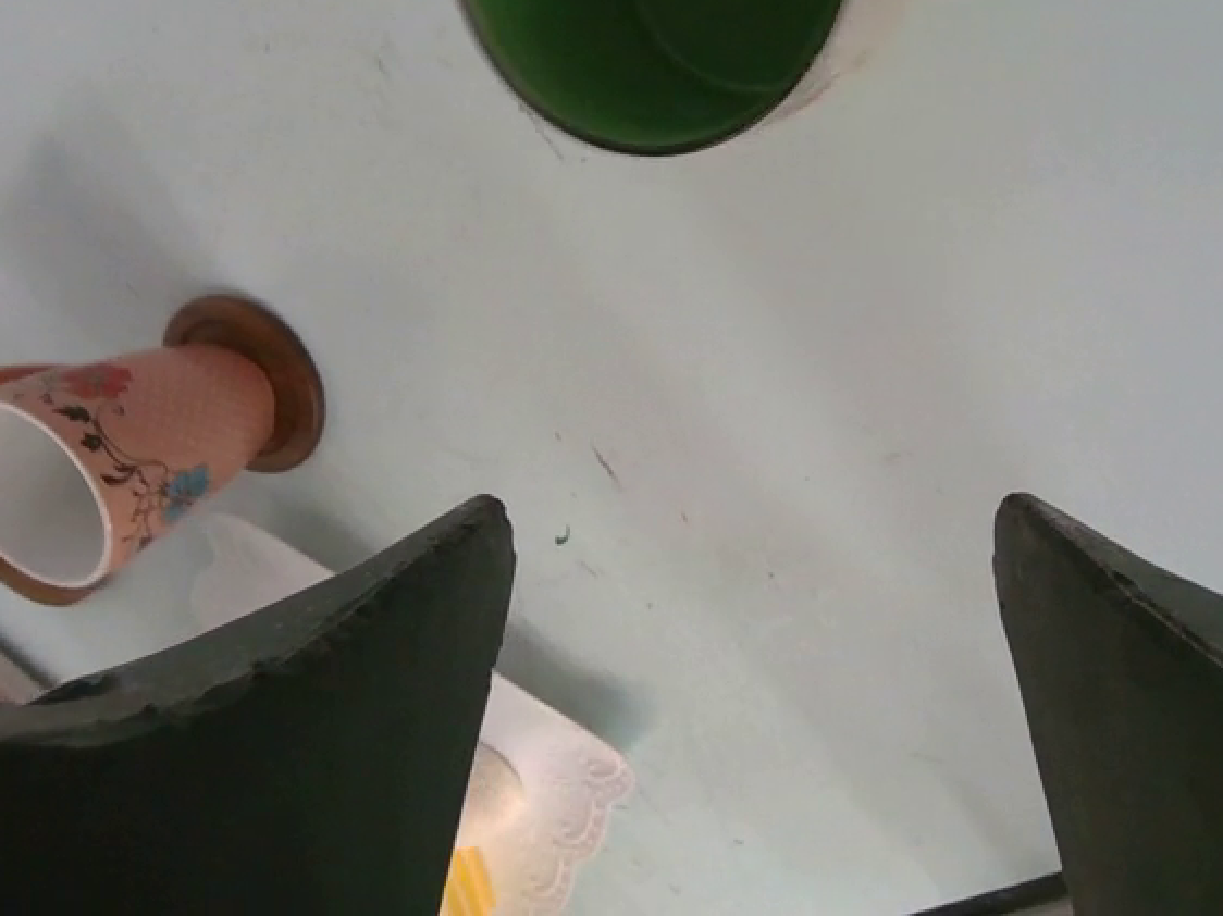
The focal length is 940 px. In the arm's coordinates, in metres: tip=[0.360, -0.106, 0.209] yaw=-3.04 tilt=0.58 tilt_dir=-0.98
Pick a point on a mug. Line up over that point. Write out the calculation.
Mug: pixel (88, 449)
Spot straight below the gripper: (925, 239)
Offset right in the image ≈ -0.286 m
Offset up in the image ≈ -0.067 m
Image right, in the arm's axes = (cos(yaw), sin(yaw)) = (cos(-3.04), sin(-3.04)) = (-0.995, -0.101)
Image up, in the arm's axes = (-sin(yaw), cos(yaw)) = (0.101, -0.995)
Move = offset right × image right + offset up × image up = -0.286 × (-0.995, -0.101) + (-0.067) × (0.101, -0.995) = (0.278, 0.096) m
New position = tip + move = (0.360, -0.106) + (0.278, 0.096) = (0.638, -0.010) m
Distance to move = √(0.278² + 0.096²) = 0.294 m
Already lined up (within 0.02 m)? 0.294 ≥ 0.02, so no
